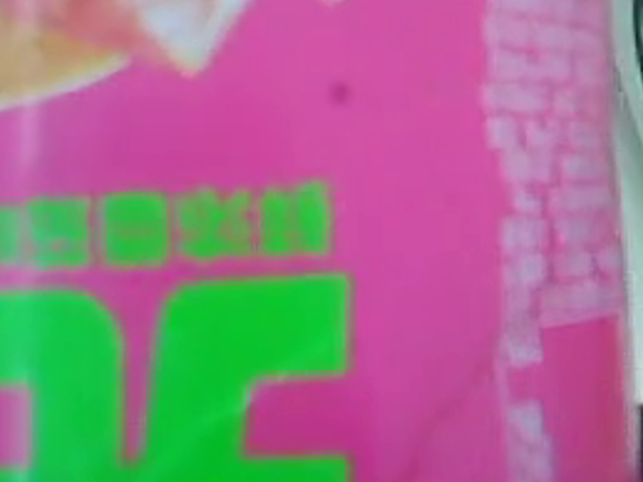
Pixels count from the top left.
Input: Based on this photo, what's the distance between the tube near column 214, row 237 and the surface at column 420, row 326?
Output: approx. 0.014 m
Input: Based on this photo, what's the distance between the surface at column 304, row 478 and the surface at column 137, row 165?
Output: approx. 0.020 m
Input: Based on this photo, what's the distance between the surface at column 93, row 267 and the surface at column 463, row 259?
Output: approx. 0.023 m
Input: Based on this photo, what's the distance between the surface at column 314, row 8 and the surface at column 458, row 55?
Output: approx. 0.010 m
Input: Check: the tube near column 214, row 237 nearer than 0.1 m to camera?
Output: yes
